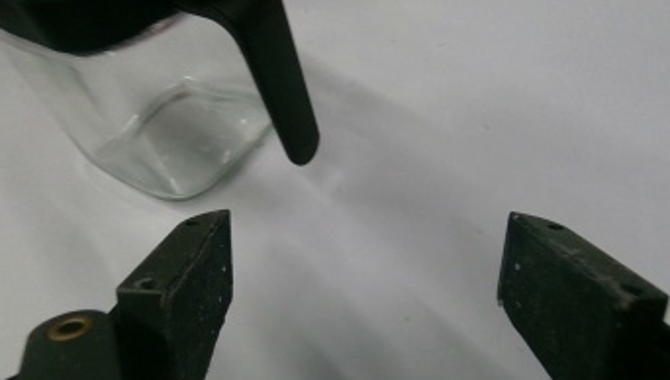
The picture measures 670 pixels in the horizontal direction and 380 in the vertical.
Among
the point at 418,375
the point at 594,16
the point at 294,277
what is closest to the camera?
the point at 418,375

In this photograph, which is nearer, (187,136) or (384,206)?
(384,206)

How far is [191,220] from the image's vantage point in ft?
0.29

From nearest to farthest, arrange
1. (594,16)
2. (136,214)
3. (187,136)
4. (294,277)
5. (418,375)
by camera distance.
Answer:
(418,375)
(294,277)
(136,214)
(187,136)
(594,16)

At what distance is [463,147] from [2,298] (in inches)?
6.85

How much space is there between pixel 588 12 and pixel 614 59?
0.04m

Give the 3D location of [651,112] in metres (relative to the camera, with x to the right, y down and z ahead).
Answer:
(0.123, -0.030, 0.169)

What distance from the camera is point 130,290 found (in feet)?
0.20

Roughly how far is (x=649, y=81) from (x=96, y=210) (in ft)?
0.75

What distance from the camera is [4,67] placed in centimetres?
23.8

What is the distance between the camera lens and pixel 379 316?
126 millimetres

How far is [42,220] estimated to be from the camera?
0.16 m

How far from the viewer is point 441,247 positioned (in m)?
0.14

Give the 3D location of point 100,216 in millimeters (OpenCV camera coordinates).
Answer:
(-90, 10, 161)

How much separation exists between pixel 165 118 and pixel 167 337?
0.495ft

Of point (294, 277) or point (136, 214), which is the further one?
point (136, 214)

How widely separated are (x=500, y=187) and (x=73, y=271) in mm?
154

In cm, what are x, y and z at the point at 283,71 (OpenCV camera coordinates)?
(-1.5, -3.3, 12.1)

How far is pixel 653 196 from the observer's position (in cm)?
14.4

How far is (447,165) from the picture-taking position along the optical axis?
0.529 ft

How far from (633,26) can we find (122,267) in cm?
24.7

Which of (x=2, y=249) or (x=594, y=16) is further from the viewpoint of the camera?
(x=594, y=16)

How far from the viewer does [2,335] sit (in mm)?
132
